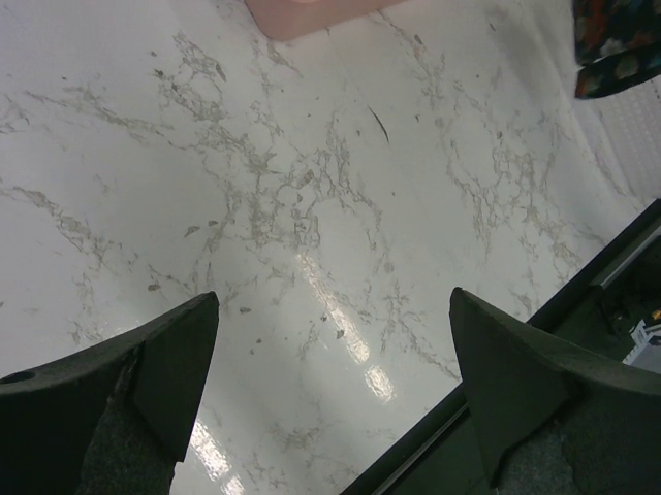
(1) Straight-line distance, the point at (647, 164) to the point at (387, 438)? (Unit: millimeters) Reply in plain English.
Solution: Measured in 3D, the distance from the point at (647, 164) to the point at (387, 438) is 605 mm.
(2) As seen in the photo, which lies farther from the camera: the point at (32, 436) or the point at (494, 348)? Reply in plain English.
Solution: Comparing the point at (494, 348) and the point at (32, 436), the more distant object is the point at (494, 348).
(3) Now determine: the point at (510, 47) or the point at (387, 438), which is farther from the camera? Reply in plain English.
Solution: Of the point at (510, 47) and the point at (387, 438), the more remote from the camera is the point at (510, 47).
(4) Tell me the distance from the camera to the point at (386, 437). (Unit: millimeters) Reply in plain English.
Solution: The point at (386, 437) sits 443 mm from the camera.
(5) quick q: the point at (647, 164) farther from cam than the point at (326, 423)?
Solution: yep
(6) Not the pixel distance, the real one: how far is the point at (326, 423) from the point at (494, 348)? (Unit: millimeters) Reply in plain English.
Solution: Measured point to point, the point at (326, 423) and the point at (494, 348) are 353 mm apart.
